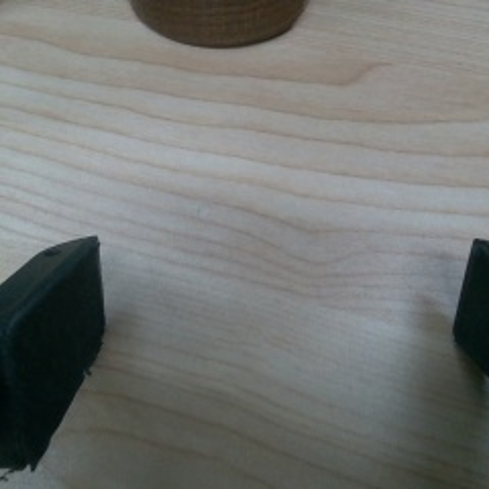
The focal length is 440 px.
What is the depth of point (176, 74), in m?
0.139
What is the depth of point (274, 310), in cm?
10.4
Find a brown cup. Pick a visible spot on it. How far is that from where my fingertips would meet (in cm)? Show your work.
Where the fingertips would meet: pixel (270, 270), depth ≈ 11.2 cm
Brown cup: pixel (202, 23), depth ≈ 13.7 cm
Forward = object depth - fingertip depth = 13.7 - 11.2 = 2.5 cm
Right of the fingertips ≈ -1.9 cm
Down from the fingertips ≈ -7.5 cm
Straight-line distance = sqrt(forward^2 + right^2 + down^2) = sqrt(2.5^2 + (-1.9)^2 + (-7.5)^2) = 8.1 cm
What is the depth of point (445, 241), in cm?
11.1
